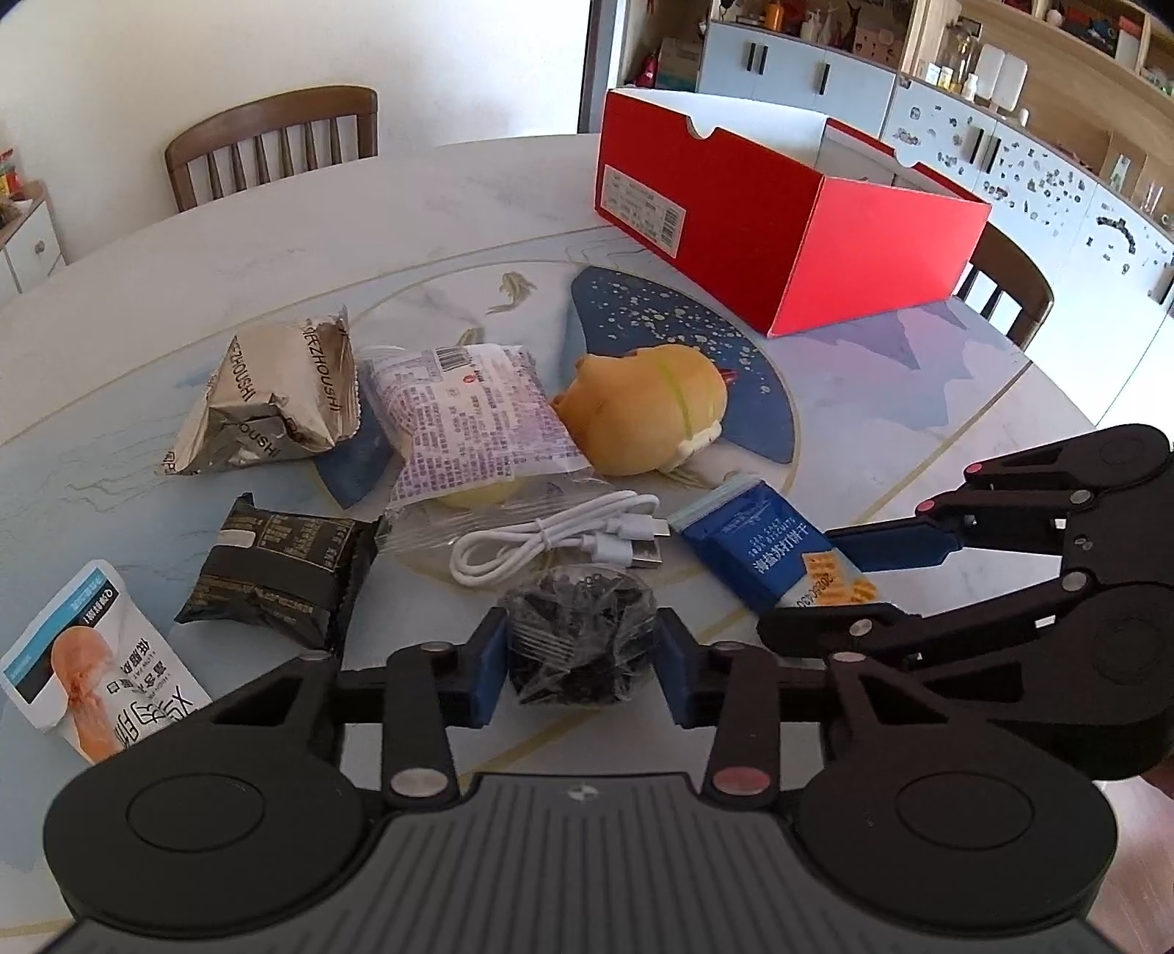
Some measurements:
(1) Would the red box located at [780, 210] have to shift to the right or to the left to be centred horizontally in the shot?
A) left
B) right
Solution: A)
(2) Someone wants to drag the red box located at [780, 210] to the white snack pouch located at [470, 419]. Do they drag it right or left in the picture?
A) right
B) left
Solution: B)
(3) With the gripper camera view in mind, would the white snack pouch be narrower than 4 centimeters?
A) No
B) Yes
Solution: A)
